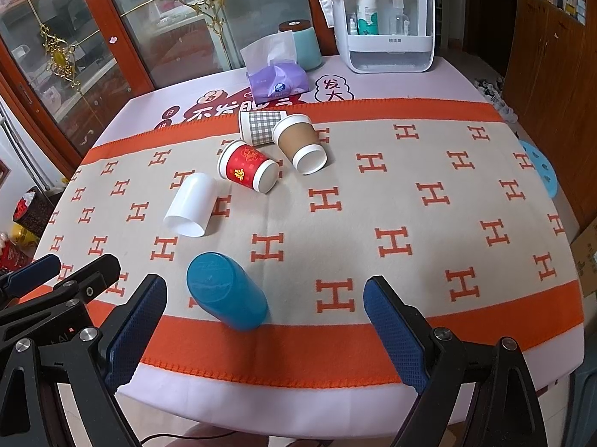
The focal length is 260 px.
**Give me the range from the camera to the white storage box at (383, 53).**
approximately 56.3 cm

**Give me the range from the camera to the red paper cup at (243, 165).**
approximately 41.4 cm

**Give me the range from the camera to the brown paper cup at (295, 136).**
approximately 42.4 cm

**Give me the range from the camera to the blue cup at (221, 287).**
approximately 25.1 cm

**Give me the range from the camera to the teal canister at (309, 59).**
approximately 65.2 cm

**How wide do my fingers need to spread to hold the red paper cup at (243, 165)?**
approximately 6.1 cm

